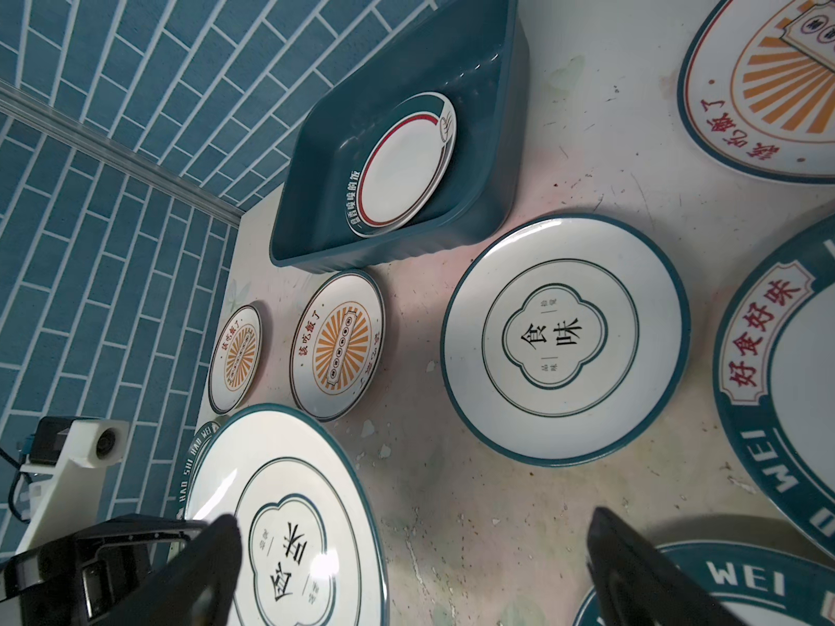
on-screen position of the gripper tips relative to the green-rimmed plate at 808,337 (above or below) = below
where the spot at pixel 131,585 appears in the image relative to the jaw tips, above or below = below
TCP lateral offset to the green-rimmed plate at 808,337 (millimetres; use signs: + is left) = -217
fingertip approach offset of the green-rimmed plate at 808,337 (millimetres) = 103
